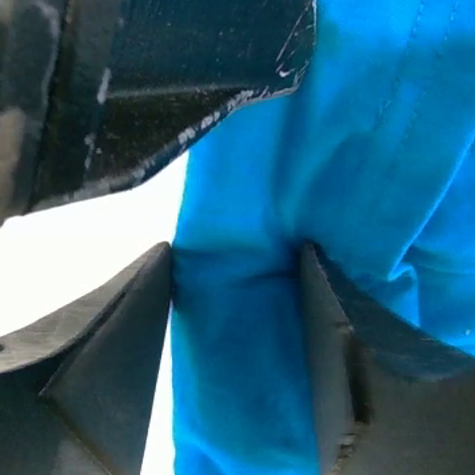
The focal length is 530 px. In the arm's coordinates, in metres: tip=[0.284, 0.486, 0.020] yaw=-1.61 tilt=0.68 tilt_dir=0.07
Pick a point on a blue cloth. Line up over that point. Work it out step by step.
Blue cloth: pixel (468, 148)
Going straight down, the gripper lands at: (233, 258)
Gap right in the picture ≈ 0.060 m
Gap up in the picture ≈ 0.032 m
Picture right, in the arm's axes = (cos(yaw), sin(yaw)) = (cos(-1.61), sin(-1.61)) = (-0.039, -0.999)
Picture up, in the arm's axes = (-sin(yaw), cos(yaw)) = (0.999, -0.039)
Move = gap right × picture right + gap up × picture up = 0.060 × (-0.039, -0.999) + 0.032 × (0.999, -0.039) = (0.030, -0.061) m
New position = tip + move = (0.284, 0.486) + (0.030, -0.061) = (0.314, 0.425) m
Length of the move = √(0.030² + (-0.061)²) = 0.068 m
Lined up already (within 0.02 m)? 0.068 ≥ 0.02, so no
